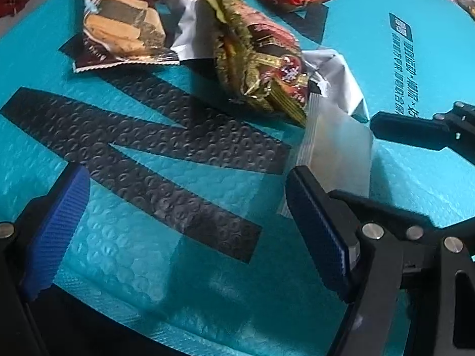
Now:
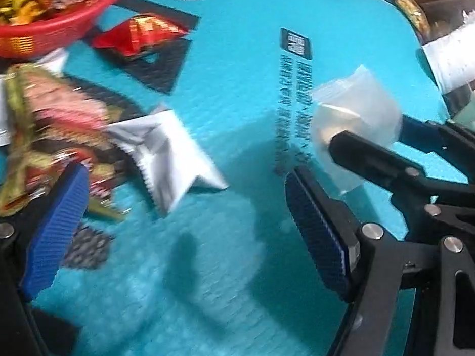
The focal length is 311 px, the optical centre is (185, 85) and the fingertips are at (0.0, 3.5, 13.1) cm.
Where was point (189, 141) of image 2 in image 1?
[351, 75]
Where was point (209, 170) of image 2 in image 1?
[364, 100]
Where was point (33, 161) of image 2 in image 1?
[264, 61]
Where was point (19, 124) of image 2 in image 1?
[229, 36]
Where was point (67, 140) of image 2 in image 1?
[285, 48]
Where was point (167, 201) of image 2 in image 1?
[341, 116]
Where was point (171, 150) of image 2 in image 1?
[346, 75]
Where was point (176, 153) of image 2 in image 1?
[348, 79]
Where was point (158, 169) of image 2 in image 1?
[331, 91]
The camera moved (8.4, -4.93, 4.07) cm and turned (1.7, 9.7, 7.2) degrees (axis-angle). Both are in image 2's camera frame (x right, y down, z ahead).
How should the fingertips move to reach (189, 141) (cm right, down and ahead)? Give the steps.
Match in image 1: (351, 75)
Lens distortion: too large to triangulate
Depth by eye ≈ 19.8 cm
Right of the camera = (x - centre x) · depth / focal length = (189 - 185) · 19.8 / 311 = 0.3 cm
Down from the camera = (y - centre y) · depth / focal length = (141 - 85) · 19.8 / 311 = 3.6 cm
From the fingertips = (right, down, depth) - fingertips = (0.3, 3.6, 19.8) - (0.0, 3.5, 13.1) = (0.3, 0.1, 6.7) cm
Between the fingers? no
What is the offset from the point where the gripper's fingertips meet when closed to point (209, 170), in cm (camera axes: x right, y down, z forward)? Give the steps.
Match in image 1: (364, 100)
Lens distortion: too large to triangulate
Depth by eye ≈ 19.1 cm
Right of the camera ≈ 1.5 cm
Down from the camera ≈ 5.4 cm
From the fingertips = (right, down, depth) - fingertips = (1.5, 5.4, 19.1) - (0.0, 3.5, 13.1) = (1.5, 1.9, 6.0) cm
Between the fingers? no
